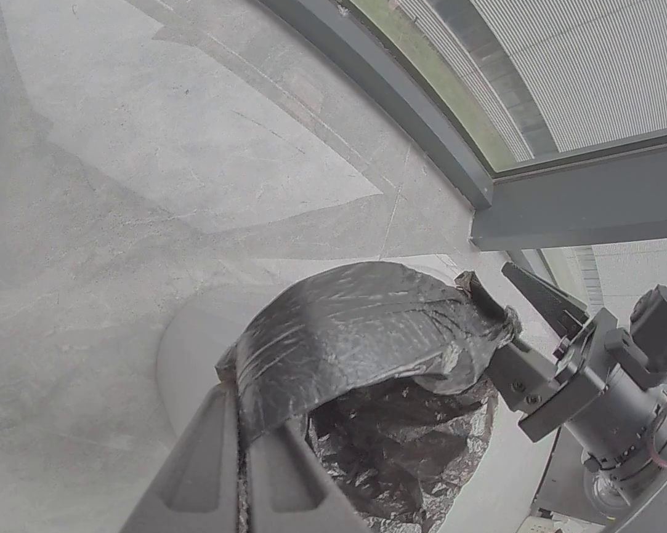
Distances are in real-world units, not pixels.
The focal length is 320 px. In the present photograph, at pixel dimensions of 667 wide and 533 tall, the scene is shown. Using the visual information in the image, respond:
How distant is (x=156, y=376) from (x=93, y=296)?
4.26 inches

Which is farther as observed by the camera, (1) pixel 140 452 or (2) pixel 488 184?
(2) pixel 488 184

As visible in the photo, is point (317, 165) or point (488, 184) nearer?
point (317, 165)

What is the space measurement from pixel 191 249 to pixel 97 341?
0.14m

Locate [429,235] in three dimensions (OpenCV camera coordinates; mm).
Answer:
(179, -54, 604)

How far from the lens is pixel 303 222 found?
41.2cm

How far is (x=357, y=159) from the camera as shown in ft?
1.55

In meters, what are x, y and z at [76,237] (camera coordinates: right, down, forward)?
(-0.240, -0.022, 0.237)

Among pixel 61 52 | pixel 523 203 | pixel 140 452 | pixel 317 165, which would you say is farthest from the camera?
pixel 523 203

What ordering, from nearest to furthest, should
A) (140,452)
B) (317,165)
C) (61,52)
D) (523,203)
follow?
(61,52) < (140,452) < (317,165) < (523,203)

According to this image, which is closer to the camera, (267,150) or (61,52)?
(61,52)

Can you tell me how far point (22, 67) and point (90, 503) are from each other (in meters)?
0.48

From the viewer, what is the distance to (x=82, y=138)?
0.23m

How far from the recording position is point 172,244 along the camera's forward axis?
303mm

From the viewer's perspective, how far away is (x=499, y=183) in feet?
2.30

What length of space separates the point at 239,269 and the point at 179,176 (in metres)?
0.13

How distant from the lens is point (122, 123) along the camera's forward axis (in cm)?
25.6

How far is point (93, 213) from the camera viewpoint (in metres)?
0.25

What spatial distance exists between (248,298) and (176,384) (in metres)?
0.13

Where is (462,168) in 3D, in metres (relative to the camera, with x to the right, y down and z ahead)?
(0.265, -0.186, 0.627)

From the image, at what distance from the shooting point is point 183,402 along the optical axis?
297mm

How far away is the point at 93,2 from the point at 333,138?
36.1cm

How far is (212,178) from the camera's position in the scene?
0.33 metres
